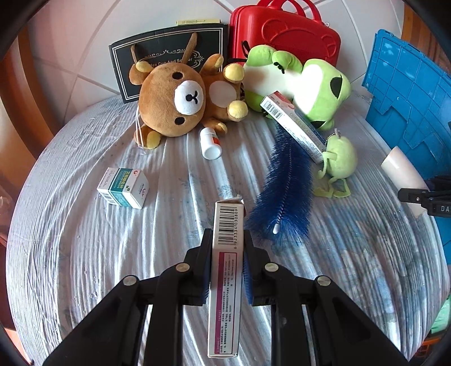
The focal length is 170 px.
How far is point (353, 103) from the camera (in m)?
0.438
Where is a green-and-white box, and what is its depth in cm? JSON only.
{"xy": [121, 186], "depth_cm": 17.7}
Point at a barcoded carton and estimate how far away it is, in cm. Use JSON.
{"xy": [289, 116], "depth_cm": 23.1}
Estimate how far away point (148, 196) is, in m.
0.211
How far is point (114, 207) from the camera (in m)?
0.200
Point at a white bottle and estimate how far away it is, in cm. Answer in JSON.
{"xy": [210, 145], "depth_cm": 22.7}
